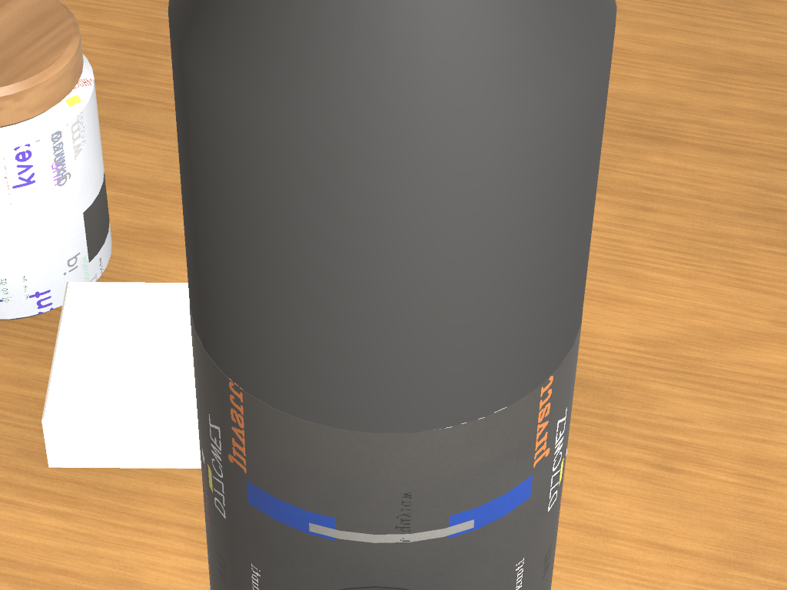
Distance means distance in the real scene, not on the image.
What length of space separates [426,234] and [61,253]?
0.960ft

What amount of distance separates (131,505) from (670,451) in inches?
6.71

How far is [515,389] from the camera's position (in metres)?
0.40

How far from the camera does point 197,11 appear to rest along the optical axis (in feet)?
1.17

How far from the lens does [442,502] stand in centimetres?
40.9

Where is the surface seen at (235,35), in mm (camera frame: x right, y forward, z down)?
(-29, 346, -47)

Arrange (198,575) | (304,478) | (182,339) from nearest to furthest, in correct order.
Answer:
(304,478) → (198,575) → (182,339)

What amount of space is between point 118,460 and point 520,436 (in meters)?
0.21

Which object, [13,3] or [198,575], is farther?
[13,3]

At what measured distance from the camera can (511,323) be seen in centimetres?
38.2

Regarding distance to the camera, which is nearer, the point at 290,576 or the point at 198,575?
the point at 290,576

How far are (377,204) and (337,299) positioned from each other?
2.6 cm

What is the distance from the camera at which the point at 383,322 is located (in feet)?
1.22

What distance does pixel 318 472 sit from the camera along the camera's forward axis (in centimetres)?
40.3

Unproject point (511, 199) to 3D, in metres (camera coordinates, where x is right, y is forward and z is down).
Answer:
(0.022, 0.358, -0.018)

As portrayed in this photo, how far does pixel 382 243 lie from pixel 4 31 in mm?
281

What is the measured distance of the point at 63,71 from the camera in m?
0.59

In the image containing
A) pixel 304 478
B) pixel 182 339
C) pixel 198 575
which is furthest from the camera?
pixel 182 339

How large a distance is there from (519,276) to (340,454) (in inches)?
2.24

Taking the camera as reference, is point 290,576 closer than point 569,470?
Yes

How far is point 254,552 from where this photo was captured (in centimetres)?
43.5

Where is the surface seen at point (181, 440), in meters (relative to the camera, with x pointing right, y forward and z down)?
(-0.065, 0.583, 0.045)

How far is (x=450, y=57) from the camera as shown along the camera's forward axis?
1.108ft
